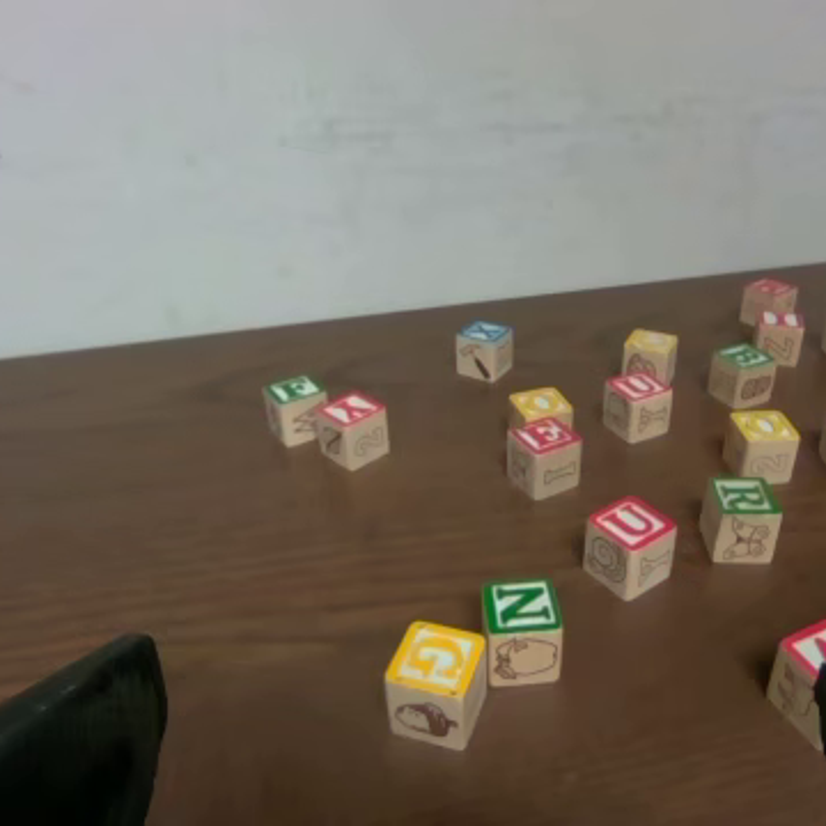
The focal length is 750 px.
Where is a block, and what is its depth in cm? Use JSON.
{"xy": [437, 684], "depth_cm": 26.1}
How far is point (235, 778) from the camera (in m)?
0.264
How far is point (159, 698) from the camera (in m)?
0.097
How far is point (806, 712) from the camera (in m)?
0.272
